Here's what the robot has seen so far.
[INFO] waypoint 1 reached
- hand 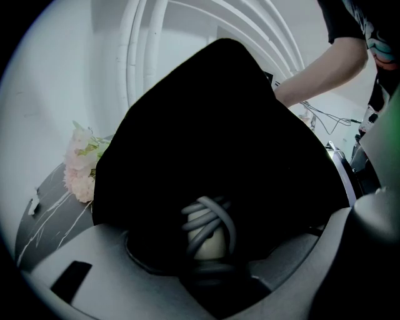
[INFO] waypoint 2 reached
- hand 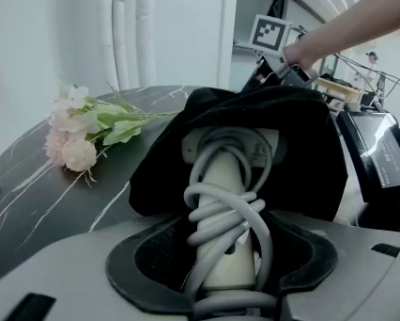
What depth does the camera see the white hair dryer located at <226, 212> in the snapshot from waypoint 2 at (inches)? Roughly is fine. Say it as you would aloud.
Four inches.
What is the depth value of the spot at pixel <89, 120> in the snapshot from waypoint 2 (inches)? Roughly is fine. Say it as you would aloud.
Seven inches.
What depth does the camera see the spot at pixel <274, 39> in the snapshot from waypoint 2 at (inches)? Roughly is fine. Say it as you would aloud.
Seven inches.
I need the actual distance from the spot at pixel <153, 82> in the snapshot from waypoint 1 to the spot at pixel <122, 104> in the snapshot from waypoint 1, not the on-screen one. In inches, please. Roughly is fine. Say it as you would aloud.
Nine inches.
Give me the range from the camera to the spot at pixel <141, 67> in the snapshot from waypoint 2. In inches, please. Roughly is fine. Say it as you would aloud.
Twenty-three inches.
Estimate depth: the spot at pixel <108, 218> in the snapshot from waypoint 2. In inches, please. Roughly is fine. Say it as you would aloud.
Five inches.
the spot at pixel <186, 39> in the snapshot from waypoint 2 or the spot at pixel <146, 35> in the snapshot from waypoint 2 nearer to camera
The spot at pixel <146, 35> in the snapshot from waypoint 2.
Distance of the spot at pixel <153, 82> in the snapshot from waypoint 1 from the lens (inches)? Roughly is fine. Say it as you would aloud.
Eighteen inches.
